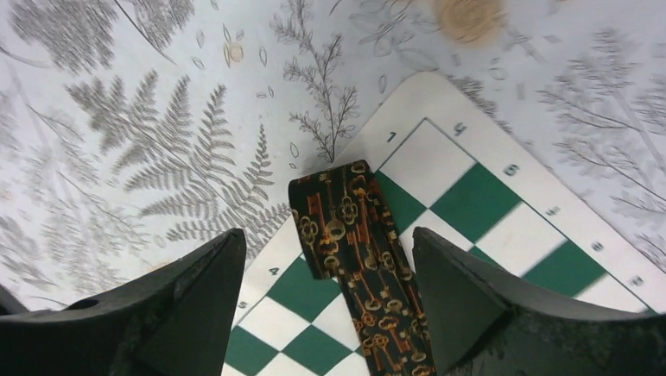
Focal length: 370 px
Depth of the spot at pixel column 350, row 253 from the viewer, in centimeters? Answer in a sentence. The camera is separated from the spot at pixel column 350, row 253 by 18.4 cm.
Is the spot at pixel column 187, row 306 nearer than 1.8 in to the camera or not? no
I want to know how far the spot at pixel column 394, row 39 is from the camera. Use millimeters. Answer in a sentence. From the lens, the spot at pixel column 394, row 39 is about 183 mm away.
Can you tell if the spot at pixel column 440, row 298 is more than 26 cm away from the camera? no
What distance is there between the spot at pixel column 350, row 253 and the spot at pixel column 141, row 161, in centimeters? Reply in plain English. Straight-line distance, the spot at pixel column 350, row 253 to the spot at pixel column 141, row 161: 13.4 cm.
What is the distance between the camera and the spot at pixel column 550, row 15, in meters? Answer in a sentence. The estimated depth of the spot at pixel column 550, row 15 from the camera is 0.175 m.
